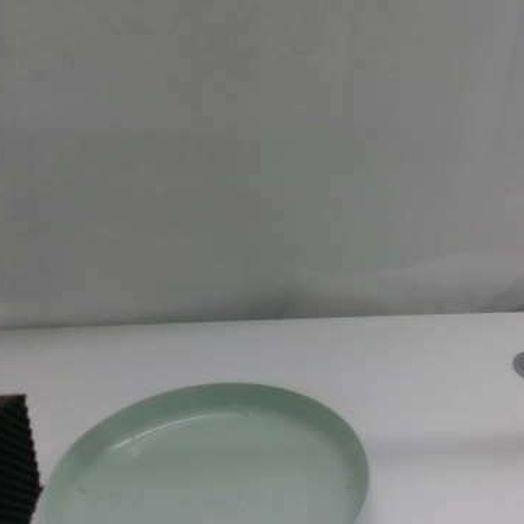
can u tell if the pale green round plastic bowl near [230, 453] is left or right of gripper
Left.
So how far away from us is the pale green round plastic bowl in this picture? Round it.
~43 cm.
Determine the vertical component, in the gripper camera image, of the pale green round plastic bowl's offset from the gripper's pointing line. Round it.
Down: 19 cm.
